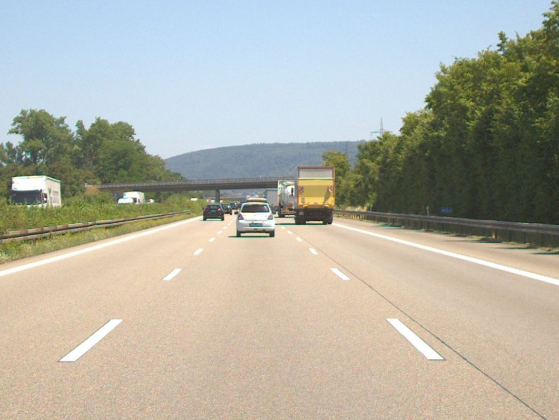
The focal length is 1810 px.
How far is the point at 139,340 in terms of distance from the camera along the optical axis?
19690mm

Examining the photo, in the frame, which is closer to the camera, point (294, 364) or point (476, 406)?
point (476, 406)

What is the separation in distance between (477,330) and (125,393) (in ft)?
25.2

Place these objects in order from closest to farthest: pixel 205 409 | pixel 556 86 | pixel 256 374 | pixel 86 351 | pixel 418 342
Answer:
1. pixel 205 409
2. pixel 256 374
3. pixel 86 351
4. pixel 418 342
5. pixel 556 86

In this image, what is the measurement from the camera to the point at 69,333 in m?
20.6

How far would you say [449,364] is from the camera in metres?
16.8

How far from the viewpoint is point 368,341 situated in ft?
64.1

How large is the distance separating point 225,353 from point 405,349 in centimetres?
193

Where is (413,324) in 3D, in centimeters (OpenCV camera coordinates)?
(164, 138, 2199)

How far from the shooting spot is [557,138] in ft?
249

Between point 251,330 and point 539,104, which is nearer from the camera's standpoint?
point 251,330

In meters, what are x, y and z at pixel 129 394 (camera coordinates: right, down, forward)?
(-1.19, 1.45, 14.27)

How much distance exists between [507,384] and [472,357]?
2.60 metres

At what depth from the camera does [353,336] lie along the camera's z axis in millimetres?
20030

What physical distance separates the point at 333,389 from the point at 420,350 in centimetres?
381

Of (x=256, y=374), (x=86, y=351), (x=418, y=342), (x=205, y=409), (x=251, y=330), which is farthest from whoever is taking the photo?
(x=251, y=330)

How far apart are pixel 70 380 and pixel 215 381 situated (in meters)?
1.23

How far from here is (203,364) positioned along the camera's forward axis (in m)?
16.7

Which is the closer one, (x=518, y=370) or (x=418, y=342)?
(x=518, y=370)

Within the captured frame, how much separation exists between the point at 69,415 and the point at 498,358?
19.6 feet

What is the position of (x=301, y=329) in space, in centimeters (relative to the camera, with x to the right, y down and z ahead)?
(25, 138, 2095)

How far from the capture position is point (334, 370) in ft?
53.0

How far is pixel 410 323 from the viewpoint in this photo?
22378 mm
